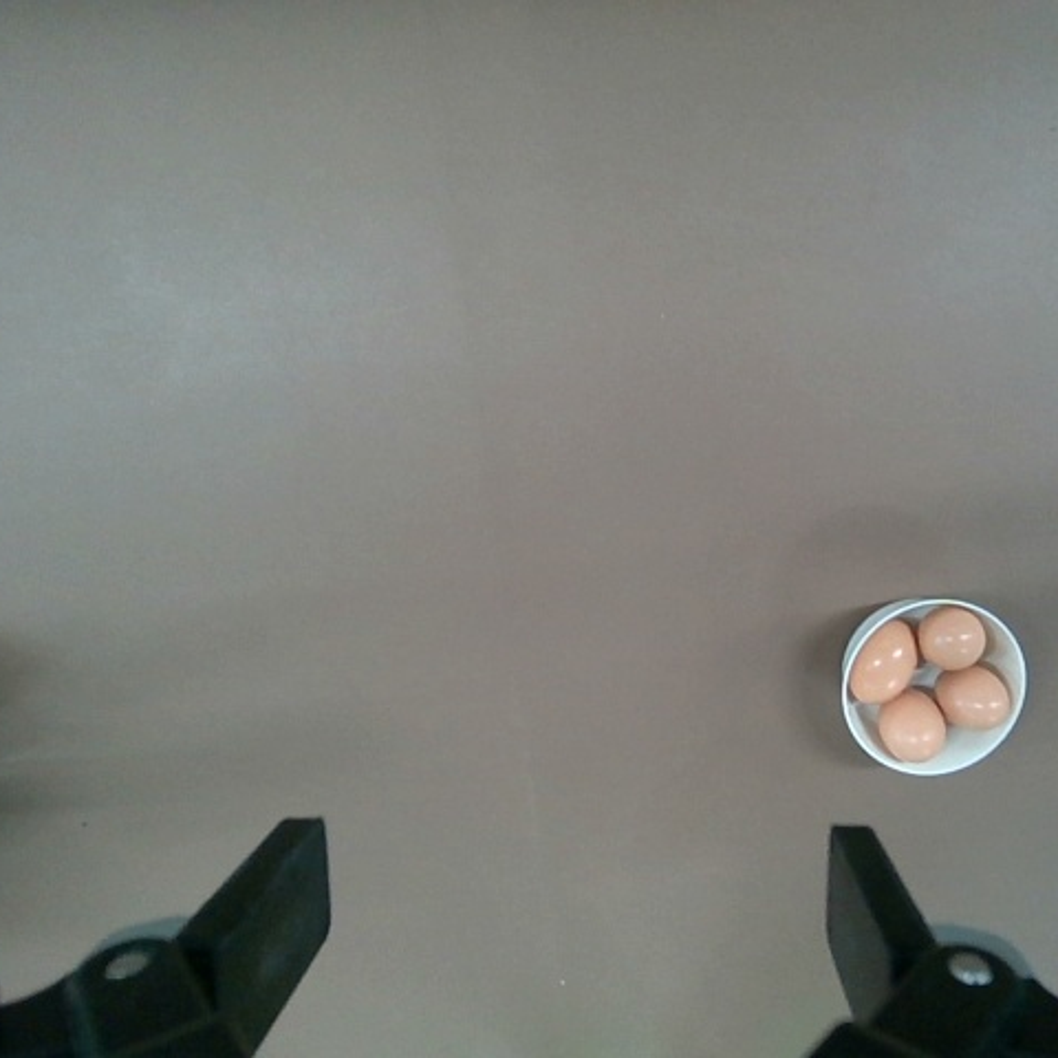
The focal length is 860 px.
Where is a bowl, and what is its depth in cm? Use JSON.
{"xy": [968, 748], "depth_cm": 55.7}
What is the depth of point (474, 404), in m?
0.546
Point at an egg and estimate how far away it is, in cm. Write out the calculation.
Position in the image: (884, 666)
Endpoints: (866, 702), (905, 623)
Apparent span = √((905 − 866)² + (702 − 623)²) = 88 px
True span ≈ 5.7 cm
Depth = focal length × true span / apparent span = 860 × 5.7 / 88 = 55.7 cm
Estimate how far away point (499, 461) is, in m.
0.554
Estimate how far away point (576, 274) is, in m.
0.532
